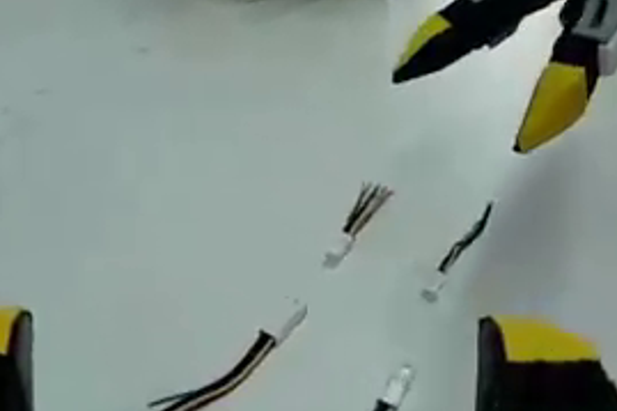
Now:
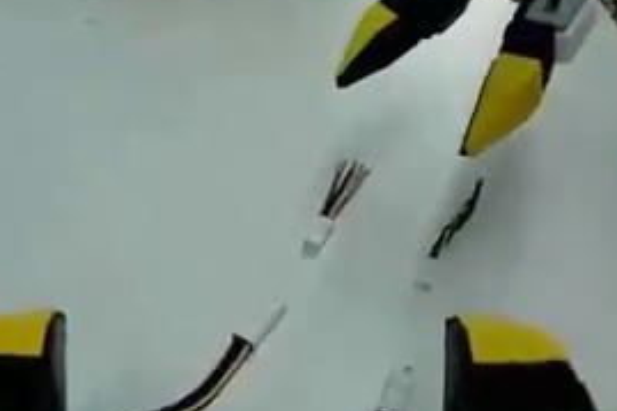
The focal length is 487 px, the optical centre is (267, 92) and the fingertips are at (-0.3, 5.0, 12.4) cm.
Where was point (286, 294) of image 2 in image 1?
[306, 298]
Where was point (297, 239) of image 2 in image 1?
[319, 252]
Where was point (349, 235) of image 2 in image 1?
[367, 249]
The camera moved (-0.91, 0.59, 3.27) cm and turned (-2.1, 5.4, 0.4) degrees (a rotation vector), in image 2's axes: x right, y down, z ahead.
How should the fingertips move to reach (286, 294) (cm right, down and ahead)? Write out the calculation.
Match in image 1: (306, 298)
Lens distortion: too large to triangulate
Estimated depth ≈ 20.4 cm
Right of the camera ≈ 0.9 cm
Down from the camera ≈ 9.0 cm
Offset = (right, down, depth) − fingertips = (0.9, 9.0, 20.4) − (-0.3, 5.0, 12.4) = (1.2, 4.0, 8.0) cm
Is that point where the fingertips would close? no
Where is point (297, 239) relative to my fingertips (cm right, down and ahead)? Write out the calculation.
Match in image 1: (319, 252)
Lens distortion: too large to triangulate
Estimated depth ≈ 23.5 cm
Right of the camera ≈ 1.5 cm
Down from the camera ≈ 7.4 cm
Offset = (right, down, depth) − fingertips = (1.5, 7.4, 23.5) − (-0.3, 5.0, 12.4) = (1.8, 2.4, 11.1) cm
Is that point where the fingertips would close? no
